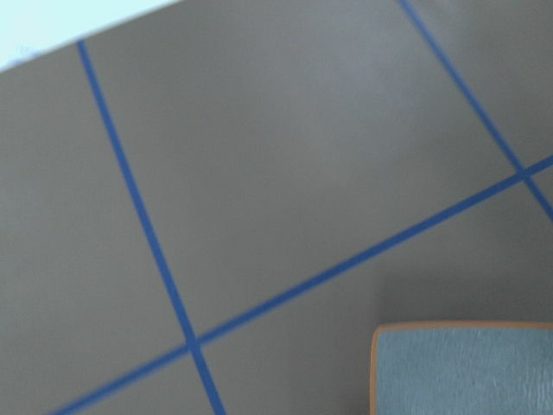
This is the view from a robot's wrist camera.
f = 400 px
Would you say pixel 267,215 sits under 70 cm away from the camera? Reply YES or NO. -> YES
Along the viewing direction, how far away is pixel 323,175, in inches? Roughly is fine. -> about 18 in
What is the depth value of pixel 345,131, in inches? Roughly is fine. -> about 18 in
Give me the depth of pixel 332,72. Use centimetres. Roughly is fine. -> about 49 cm
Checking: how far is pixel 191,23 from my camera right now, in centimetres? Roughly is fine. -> about 52 cm
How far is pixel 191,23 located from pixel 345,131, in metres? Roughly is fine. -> about 0.25 m
